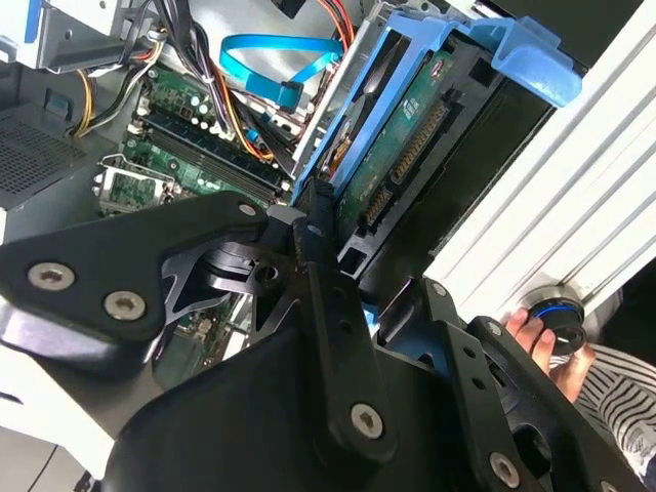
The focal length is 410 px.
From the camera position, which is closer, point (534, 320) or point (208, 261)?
point (208, 261)

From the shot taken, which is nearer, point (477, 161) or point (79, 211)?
point (477, 161)

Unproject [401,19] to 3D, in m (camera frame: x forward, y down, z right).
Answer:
(0.161, -0.090, 0.030)

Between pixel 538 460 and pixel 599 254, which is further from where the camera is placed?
pixel 599 254

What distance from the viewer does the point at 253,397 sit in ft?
0.216

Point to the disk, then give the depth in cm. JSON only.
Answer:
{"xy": [401, 133], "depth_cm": 12.6}

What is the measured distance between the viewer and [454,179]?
0.399 ft

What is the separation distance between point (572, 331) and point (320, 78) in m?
0.366

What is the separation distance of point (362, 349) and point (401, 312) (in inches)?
1.92

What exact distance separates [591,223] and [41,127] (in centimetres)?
54.5

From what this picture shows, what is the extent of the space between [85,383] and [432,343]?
7.5cm

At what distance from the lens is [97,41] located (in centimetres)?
26.5

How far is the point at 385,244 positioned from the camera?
132 mm

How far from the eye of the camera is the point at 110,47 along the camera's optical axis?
280 millimetres

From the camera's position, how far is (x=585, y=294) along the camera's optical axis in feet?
1.520

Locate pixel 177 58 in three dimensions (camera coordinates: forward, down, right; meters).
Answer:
(0.355, -0.163, -0.130)

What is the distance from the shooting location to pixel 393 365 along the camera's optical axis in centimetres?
8.6

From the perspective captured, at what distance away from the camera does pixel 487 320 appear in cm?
12.2
